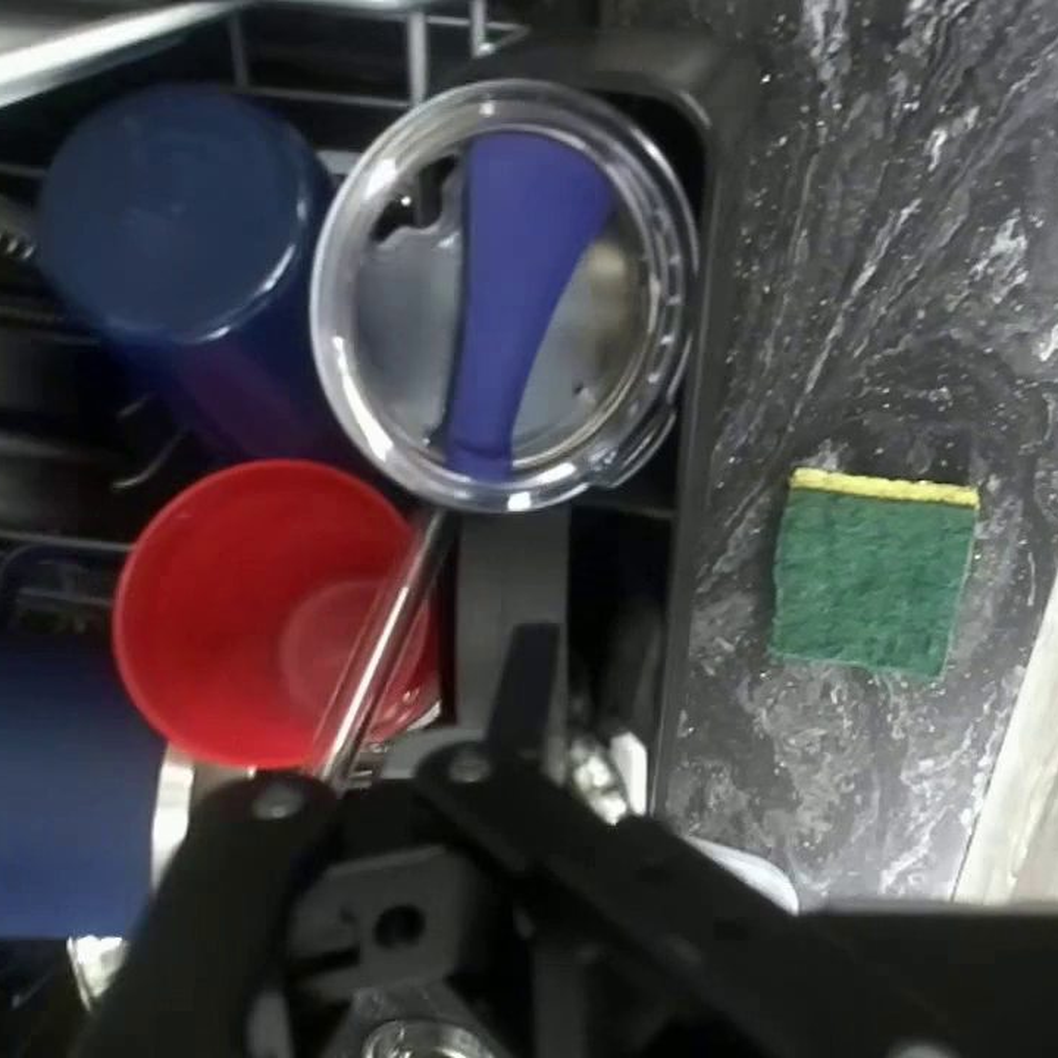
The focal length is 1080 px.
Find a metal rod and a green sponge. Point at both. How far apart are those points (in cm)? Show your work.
Metal rod: pixel (379, 654), depth: about 24.0 cm
Green sponge: pixel (875, 582), depth: about 41.6 cm
Difference in the image plane: about 14.5 cm
Depth difference = 41.6 - 24.0 = 17.6 cm
Straight-line distance = sqrt(difference in the image plane^2 + depth difference^2) = sqrt(14.5^2 + 17.6^2) = 22.8 cm
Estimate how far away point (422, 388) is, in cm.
22.7
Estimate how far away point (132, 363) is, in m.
0.232
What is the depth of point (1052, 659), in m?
1.477
